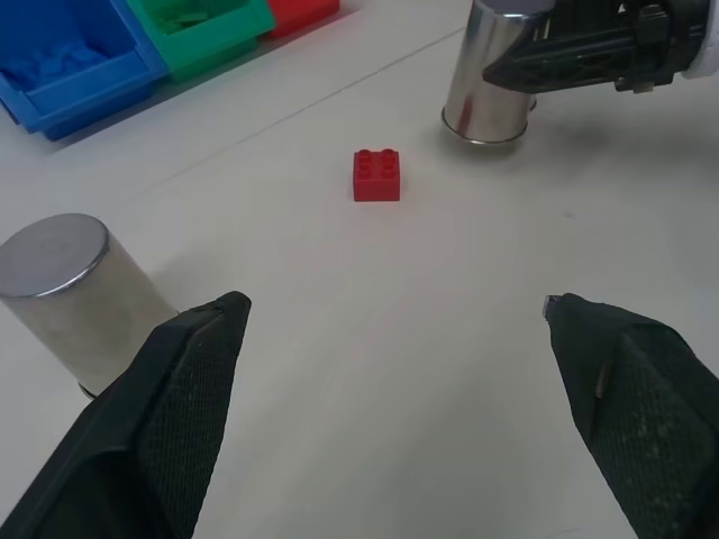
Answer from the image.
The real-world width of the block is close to 31 mm.
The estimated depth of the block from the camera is 291 mm.
